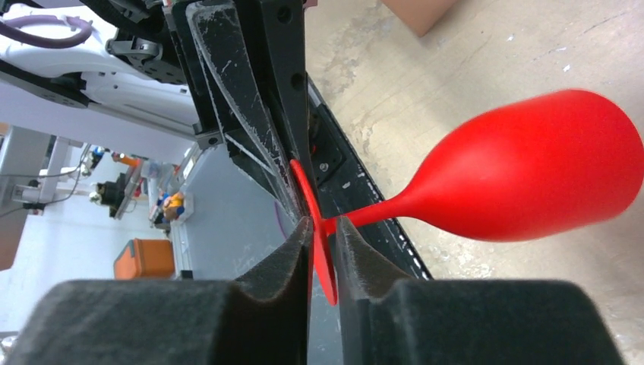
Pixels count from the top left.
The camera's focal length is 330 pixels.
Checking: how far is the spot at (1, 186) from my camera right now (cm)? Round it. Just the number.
84
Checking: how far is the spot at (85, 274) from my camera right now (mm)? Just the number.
2175
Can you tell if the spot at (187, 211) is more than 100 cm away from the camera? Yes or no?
No.
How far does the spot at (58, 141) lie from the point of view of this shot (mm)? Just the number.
933
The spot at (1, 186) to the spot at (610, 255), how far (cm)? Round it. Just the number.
122
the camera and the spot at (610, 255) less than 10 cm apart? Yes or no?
No.
